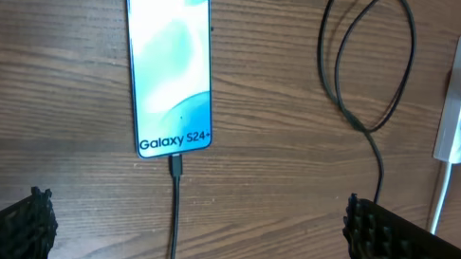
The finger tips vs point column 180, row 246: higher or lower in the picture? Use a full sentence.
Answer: In the picture, the finger tips appear higher than point column 180, row 246.
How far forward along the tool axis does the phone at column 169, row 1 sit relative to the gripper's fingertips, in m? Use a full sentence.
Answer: Measured along the approach axis, the fingertips are short of the phone at column 169, row 1 by 0.206 m.
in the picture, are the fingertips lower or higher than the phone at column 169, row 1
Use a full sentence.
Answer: In the picture, the fingertips appear lower than the phone at column 169, row 1.
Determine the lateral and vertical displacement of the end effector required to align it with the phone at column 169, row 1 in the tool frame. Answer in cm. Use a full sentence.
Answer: To line the gripper up with the phone at column 169, row 1 in its own frame, it should move 2.9 cm left and 3.3 cm up.
